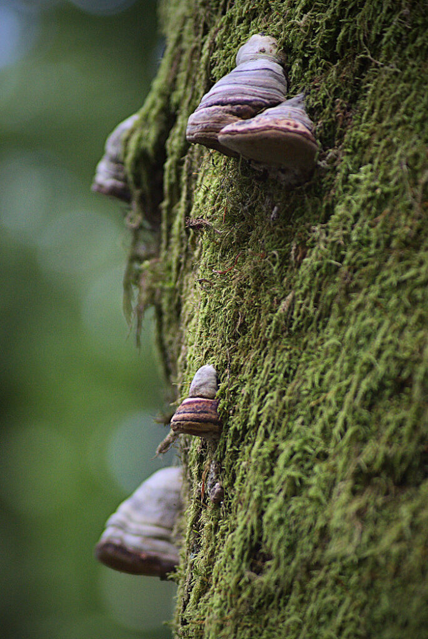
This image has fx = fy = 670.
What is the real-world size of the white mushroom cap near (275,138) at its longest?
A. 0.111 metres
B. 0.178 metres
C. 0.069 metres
A
